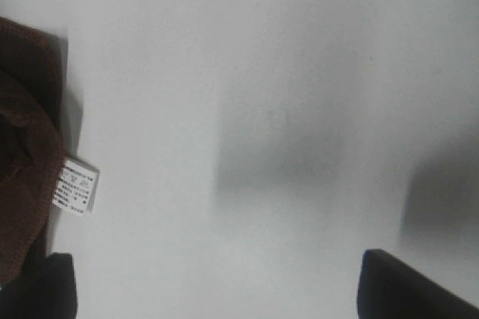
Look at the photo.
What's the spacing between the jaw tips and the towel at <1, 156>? Something like 15.1 cm.
